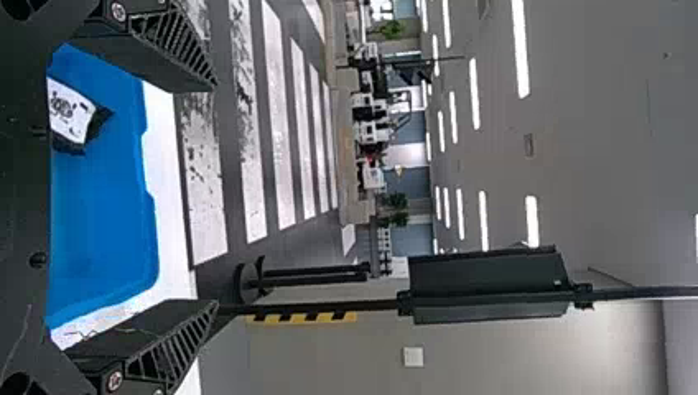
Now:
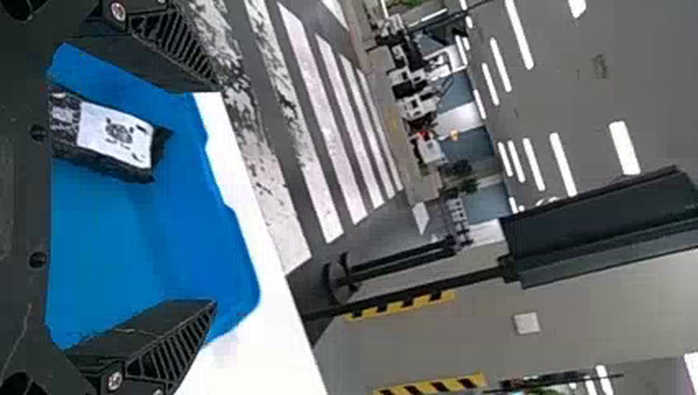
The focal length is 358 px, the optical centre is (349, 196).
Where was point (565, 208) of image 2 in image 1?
[462, 261]
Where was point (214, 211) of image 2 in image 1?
[134, 195]
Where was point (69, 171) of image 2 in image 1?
hidden
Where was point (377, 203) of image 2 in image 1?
[309, 214]
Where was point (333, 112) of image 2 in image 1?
[288, 117]
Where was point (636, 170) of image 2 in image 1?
[535, 241]
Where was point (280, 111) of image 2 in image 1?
[235, 102]
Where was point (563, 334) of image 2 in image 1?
[442, 373]
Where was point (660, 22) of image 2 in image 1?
[578, 124]
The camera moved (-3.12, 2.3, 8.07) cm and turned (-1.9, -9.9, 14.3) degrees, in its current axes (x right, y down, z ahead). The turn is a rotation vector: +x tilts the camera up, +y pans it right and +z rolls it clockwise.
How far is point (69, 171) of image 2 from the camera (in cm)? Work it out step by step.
In image 1: hidden, so can't triangulate
Estimated depth: about 33.6 cm
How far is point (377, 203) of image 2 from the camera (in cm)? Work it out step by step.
In image 1: (309, 214)
Lens distortion: small
Corrected for the turn = (309, 214) rotated by (1.9, 9.9, -14.3) degrees = (375, 204)
Shift in x = 375 - 377 = -2 px, too small to triangulate
Estimated depth: about 453.0 cm
